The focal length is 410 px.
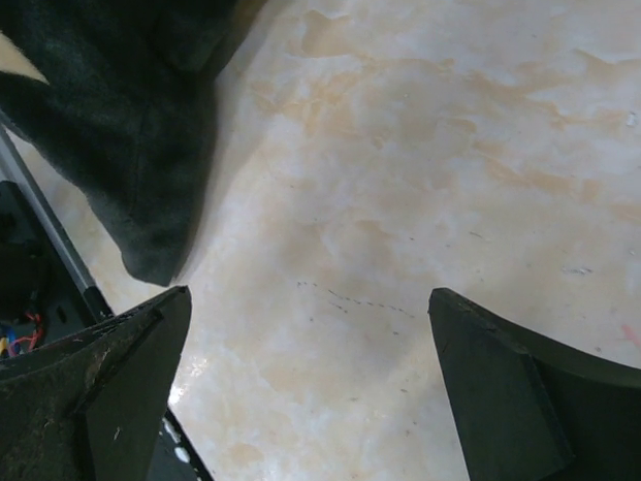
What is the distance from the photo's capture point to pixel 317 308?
0.230m

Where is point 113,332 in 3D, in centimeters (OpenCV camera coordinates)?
(-5.1, 2.3, 9.8)

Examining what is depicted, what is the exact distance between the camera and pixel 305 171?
0.243 meters

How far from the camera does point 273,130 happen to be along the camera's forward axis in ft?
0.842

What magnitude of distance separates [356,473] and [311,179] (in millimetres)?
164

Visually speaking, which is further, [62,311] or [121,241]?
[62,311]

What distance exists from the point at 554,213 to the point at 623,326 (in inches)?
2.18

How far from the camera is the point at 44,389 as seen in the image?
0.070 m

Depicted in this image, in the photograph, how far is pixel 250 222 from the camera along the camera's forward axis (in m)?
0.257

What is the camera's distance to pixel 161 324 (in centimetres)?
12.3

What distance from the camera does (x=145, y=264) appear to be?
0.261 metres

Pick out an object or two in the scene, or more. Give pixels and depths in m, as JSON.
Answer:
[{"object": "black cloth", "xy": [114, 117], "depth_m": 0.219}]

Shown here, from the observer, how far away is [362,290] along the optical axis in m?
0.220

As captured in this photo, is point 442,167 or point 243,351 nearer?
point 442,167

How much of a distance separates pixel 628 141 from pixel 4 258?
394 millimetres

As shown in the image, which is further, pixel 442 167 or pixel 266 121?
pixel 266 121

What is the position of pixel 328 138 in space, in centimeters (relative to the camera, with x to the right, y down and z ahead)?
(0.5, -6.0, 23.9)
